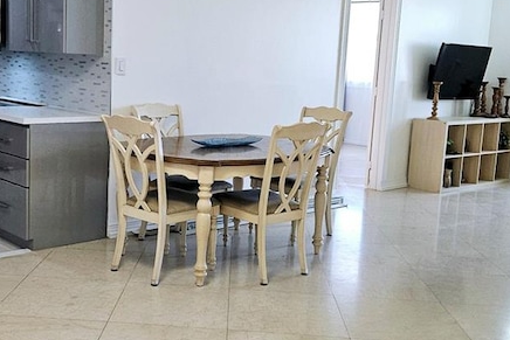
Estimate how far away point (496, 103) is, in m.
7.613
